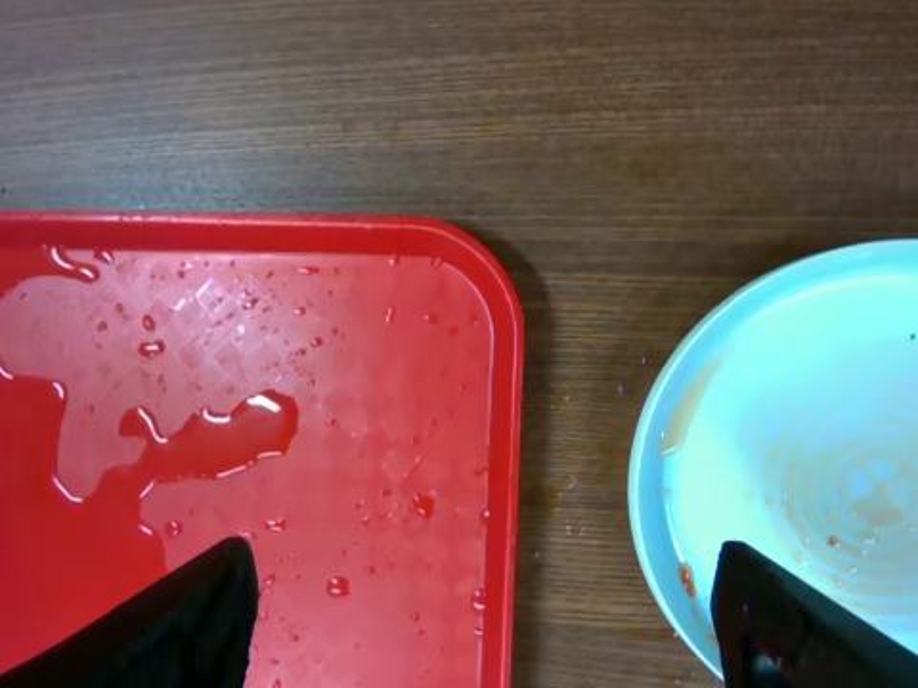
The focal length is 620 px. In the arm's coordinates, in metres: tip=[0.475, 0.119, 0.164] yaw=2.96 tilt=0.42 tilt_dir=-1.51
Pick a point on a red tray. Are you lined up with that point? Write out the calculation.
Red tray: at (176, 381)
Spot straight below the gripper: (528, 416)
Gap right in the image: about -0.160 m
Gap up in the image: about 0.012 m
Image right, in the arm's axes = (cos(yaw), sin(yaw)) = (cos(2.96), sin(2.96)) = (-0.984, 0.181)
Image up, in the arm's axes = (-sin(yaw), cos(yaw)) = (-0.181, -0.984)
Move = gap right * image right + gap up * image up = -0.160 * (-0.984, 0.181) + 0.012 * (-0.181, -0.984) = (0.155, -0.041) m
New position = tip + move = (0.475, 0.119) + (0.155, -0.041) = (0.630, 0.078) m
Distance to move = sqrt(0.155^2 + (-0.041)^2) = 0.160 m
Lined up (within 0.02 m)? 0.160 >= 0.02, so no
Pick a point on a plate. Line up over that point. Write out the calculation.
Plate: at (869, 436)
Spot straight below the gripper: (528, 416)
Gap right in the image: about 0.134 m
Gap up in the image: about -0.004 m
Image right, in the arm's axes = (cos(yaw), sin(yaw)) = (cos(2.96), sin(2.96)) = (-0.984, 0.181)
Image up, in the arm's axes = (-sin(yaw), cos(yaw)) = (-0.181, -0.984)
Move = gap right * image right + gap up * image up = 0.134 * (-0.984, 0.181) + (-0.004) * (-0.181, -0.984) = (-0.131, 0.028) m
New position = tip + move = (0.475, 0.119) + (-0.131, 0.028) = (0.344, 0.147) m
Distance to move = sqrt((-0.131)^2 + 0.028^2) = 0.134 m
Lined up already (within 0.02 m)? 0.134 >= 0.02, so no
